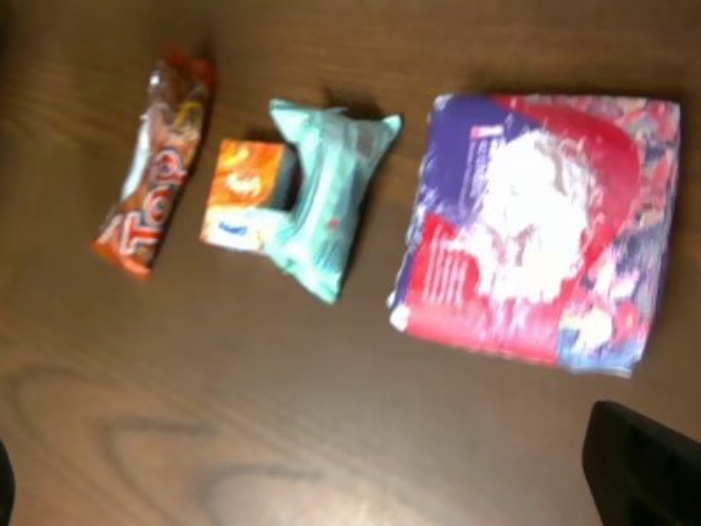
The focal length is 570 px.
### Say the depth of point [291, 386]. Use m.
The estimated depth of point [291, 386] from the camera is 0.381 metres.

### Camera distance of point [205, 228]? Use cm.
The depth of point [205, 228] is 38.6 centimetres.

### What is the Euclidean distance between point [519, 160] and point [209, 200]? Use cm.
Measured in 3D, the distance from point [519, 160] to point [209, 200] is 20.4 centimetres.

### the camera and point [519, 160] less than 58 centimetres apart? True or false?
True.

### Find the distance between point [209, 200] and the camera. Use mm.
Point [209, 200] lies at roughly 386 millimetres from the camera.

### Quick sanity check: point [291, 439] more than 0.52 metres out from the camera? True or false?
False.

